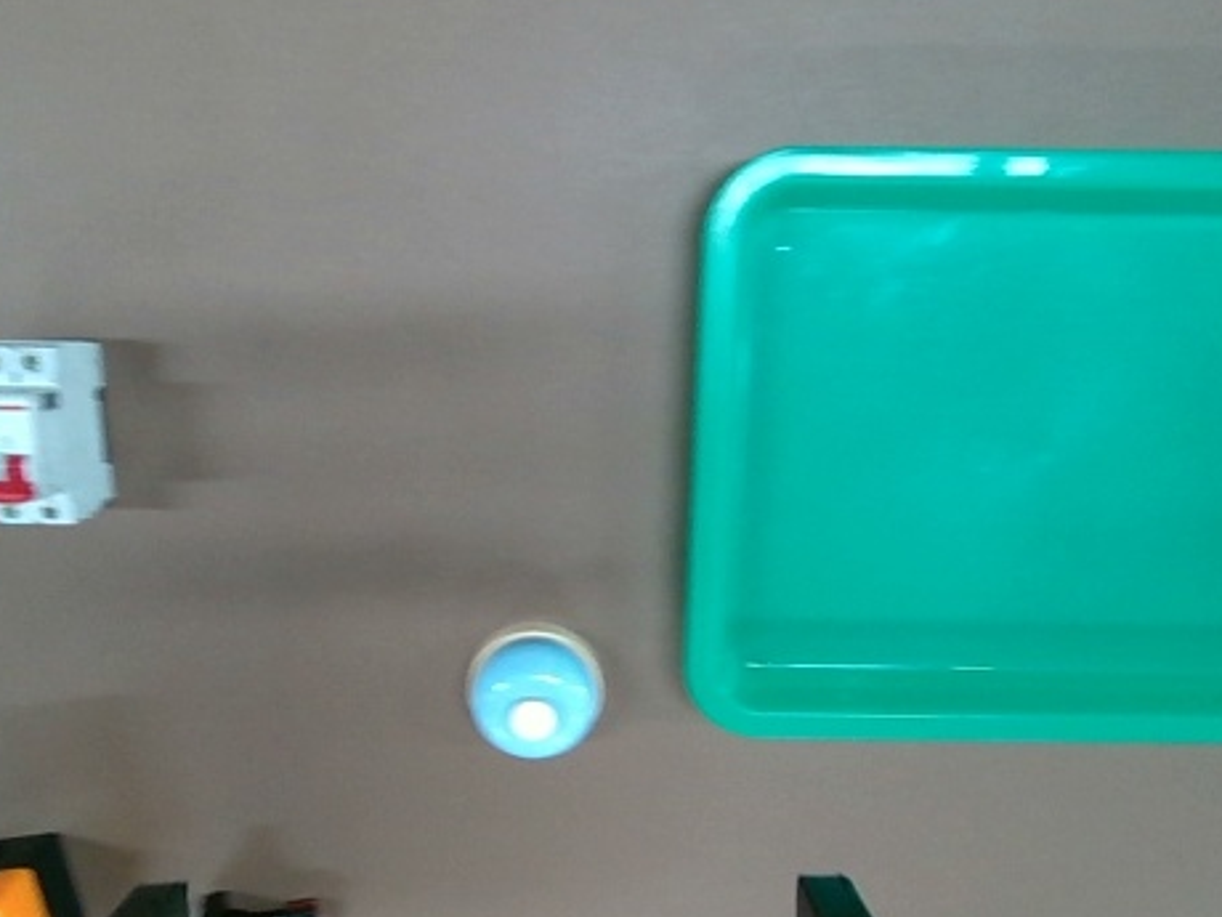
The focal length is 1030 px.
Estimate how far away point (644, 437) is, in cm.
47.8
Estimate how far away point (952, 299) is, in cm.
46.0
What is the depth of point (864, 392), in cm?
47.1
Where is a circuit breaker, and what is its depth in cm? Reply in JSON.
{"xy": [30, 426], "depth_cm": 41.5}
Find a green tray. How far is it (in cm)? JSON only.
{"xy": [1050, 708], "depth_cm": 49.0}
